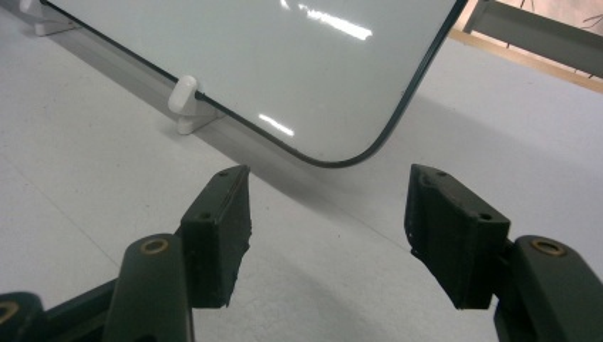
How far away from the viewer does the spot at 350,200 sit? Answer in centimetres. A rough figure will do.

18 centimetres.

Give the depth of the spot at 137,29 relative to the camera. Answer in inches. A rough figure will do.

About 8 inches from the camera.

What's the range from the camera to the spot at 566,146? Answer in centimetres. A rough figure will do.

That's 24 centimetres.

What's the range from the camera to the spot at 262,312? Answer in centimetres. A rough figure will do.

I'd say 13 centimetres.

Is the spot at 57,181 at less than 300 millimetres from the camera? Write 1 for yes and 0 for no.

1

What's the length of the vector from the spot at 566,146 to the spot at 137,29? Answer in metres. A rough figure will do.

Just about 0.33 metres.

